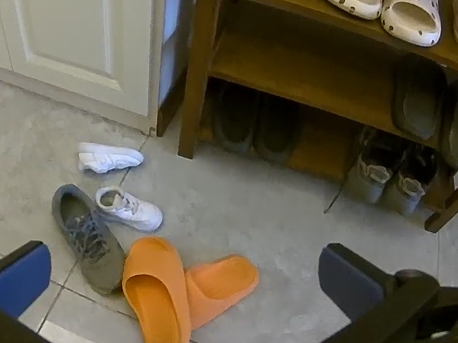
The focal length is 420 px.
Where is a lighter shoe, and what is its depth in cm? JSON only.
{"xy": [120, 206], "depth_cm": 81.7}
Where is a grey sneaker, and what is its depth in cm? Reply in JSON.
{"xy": [95, 247], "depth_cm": 74.2}
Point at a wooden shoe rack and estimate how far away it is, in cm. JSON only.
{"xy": [267, 31], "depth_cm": 86.1}
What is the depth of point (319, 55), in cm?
82.8
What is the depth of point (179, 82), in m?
1.031
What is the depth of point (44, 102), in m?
1.034
